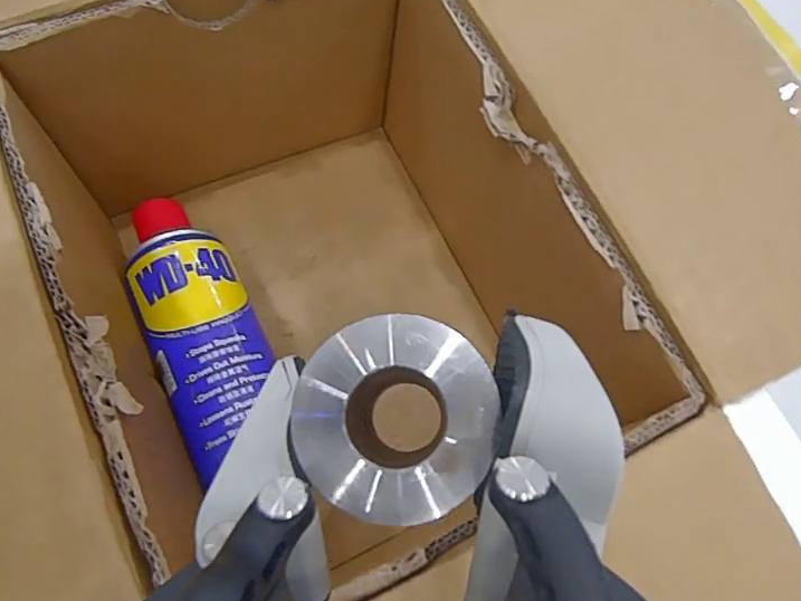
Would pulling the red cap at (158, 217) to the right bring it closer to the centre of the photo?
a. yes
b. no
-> a. yes
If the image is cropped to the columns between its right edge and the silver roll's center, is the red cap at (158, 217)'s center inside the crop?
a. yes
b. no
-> b. no
